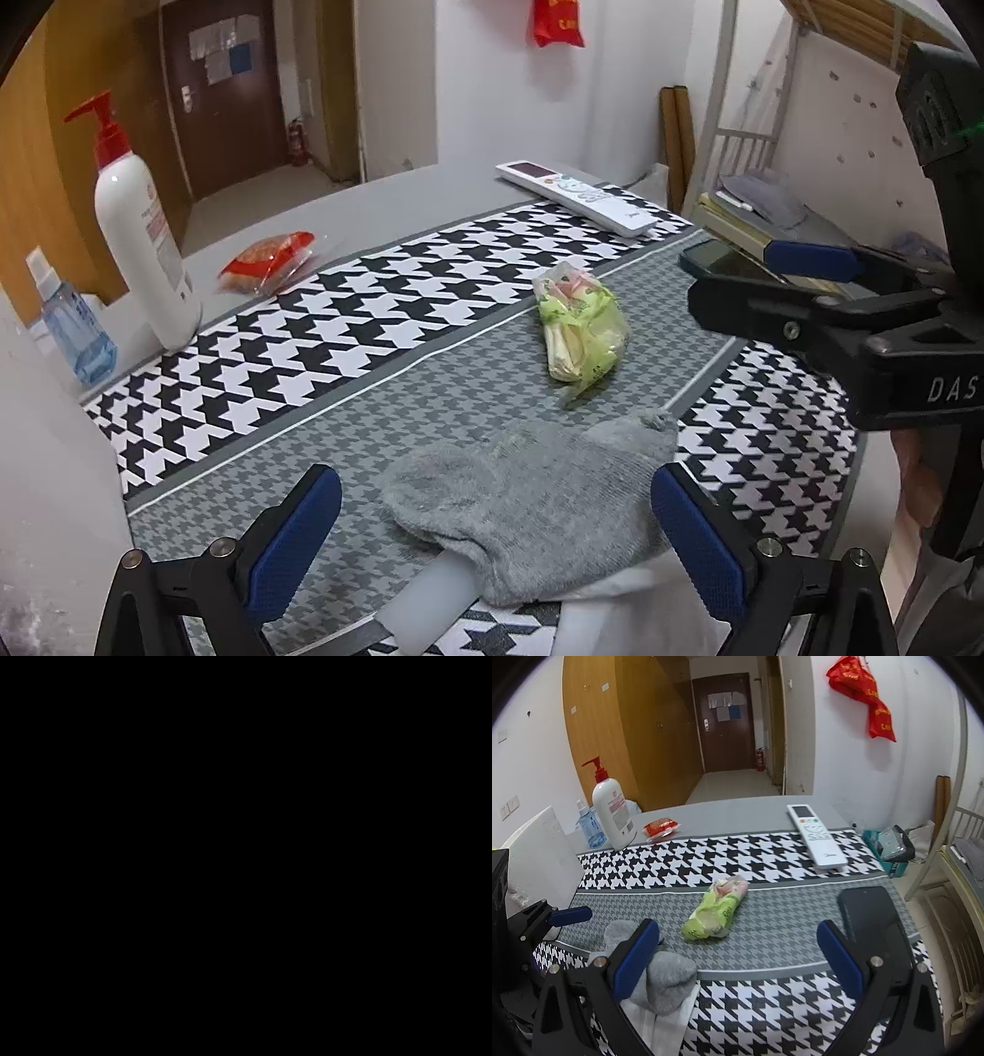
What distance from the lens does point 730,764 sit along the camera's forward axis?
3461 mm

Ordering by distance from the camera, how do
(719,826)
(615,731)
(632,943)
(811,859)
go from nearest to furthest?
(632,943), (811,859), (719,826), (615,731)

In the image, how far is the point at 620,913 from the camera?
223 millimetres

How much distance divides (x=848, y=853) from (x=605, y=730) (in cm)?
162.0

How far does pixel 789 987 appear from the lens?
141mm

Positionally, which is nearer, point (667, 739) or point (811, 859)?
point (811, 859)

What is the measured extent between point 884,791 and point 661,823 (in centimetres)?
153.8

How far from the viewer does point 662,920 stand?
0.697ft

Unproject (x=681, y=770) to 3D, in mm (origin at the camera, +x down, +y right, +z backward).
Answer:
(-1139, -738, -2299)

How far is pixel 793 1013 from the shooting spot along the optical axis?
4.76 inches

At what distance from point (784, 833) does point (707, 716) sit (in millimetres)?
3644

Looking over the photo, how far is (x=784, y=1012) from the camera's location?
0.123 meters

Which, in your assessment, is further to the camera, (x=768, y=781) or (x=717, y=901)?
(x=768, y=781)

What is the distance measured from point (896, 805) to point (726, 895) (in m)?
1.707

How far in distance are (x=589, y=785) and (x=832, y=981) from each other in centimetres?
186.9

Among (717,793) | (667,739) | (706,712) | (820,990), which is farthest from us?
(706,712)

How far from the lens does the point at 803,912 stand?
0.674ft

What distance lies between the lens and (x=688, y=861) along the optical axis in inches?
11.65

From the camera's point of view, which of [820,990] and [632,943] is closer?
[632,943]

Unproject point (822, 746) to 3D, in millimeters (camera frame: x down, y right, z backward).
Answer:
(-687, 525, -974)

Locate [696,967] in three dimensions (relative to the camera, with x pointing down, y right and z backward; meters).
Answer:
(0.107, -0.040, -0.160)

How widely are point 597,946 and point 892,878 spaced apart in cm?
167.1

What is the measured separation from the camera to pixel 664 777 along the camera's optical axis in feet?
5.768
